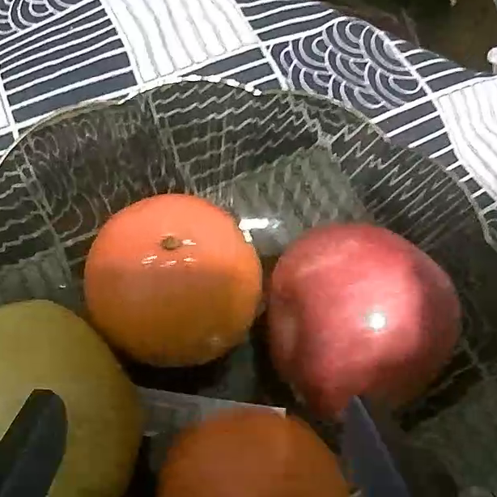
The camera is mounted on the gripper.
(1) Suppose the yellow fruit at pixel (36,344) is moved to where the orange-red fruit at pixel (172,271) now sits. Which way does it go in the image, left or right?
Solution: right
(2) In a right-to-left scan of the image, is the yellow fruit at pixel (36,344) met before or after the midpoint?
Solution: after
